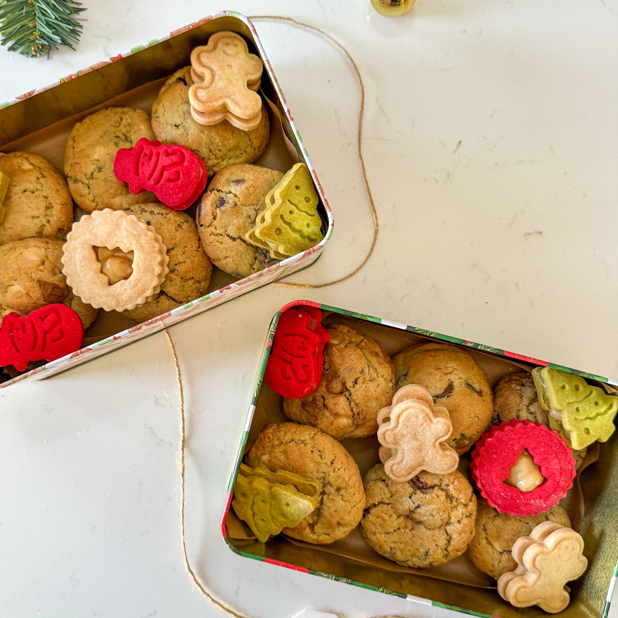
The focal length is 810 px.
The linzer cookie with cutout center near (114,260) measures 0.06 m across.
